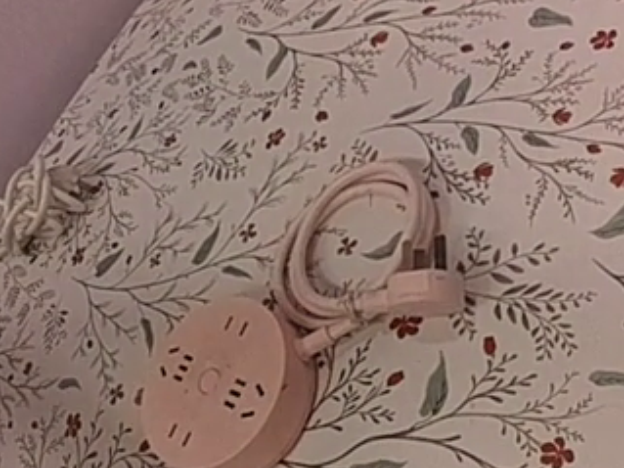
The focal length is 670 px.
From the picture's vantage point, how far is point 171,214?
1.644 feet

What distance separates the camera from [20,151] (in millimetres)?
767

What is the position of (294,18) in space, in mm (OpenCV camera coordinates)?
(-16, -186, 558)

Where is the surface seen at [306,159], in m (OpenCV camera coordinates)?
(-0.004, -0.050, 0.445)

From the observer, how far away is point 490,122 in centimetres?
37.0

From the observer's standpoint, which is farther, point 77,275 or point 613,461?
point 77,275

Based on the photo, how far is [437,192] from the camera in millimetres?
366

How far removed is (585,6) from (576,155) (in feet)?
0.38

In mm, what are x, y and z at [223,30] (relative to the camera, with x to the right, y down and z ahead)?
(-85, -195, 620)

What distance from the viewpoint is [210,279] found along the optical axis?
0.44 m

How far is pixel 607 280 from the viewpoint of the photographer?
281 mm

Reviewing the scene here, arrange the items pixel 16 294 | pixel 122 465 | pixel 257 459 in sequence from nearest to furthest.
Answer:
pixel 257 459 → pixel 122 465 → pixel 16 294

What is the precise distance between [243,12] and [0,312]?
14.43 inches

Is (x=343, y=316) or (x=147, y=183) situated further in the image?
(x=147, y=183)

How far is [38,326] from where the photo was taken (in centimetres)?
53.2

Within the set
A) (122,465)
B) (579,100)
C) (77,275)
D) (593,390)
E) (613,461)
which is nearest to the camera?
(613,461)

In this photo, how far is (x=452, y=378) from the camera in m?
0.30

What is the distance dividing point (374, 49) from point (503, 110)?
0.441ft

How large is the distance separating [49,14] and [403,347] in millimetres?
664

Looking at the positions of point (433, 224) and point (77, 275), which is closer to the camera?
point (433, 224)

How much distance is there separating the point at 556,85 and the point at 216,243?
0.24 m

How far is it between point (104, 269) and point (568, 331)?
0.37 m

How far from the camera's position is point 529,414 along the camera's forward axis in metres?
0.27
